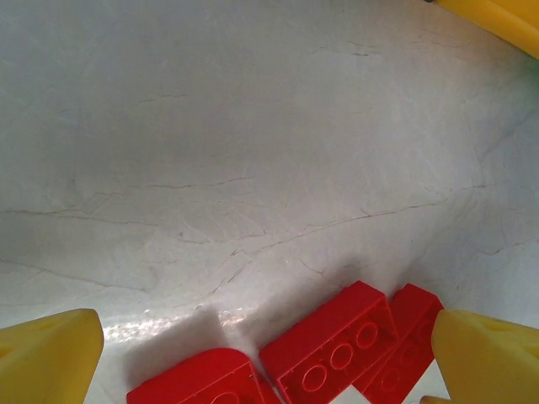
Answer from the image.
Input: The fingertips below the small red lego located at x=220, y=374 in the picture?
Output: no
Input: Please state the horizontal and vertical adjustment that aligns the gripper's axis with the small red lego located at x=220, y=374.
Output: left: 1.8 centimetres and down: 4.1 centimetres
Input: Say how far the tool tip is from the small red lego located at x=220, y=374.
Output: 4.8 centimetres
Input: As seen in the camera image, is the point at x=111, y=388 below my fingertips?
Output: yes
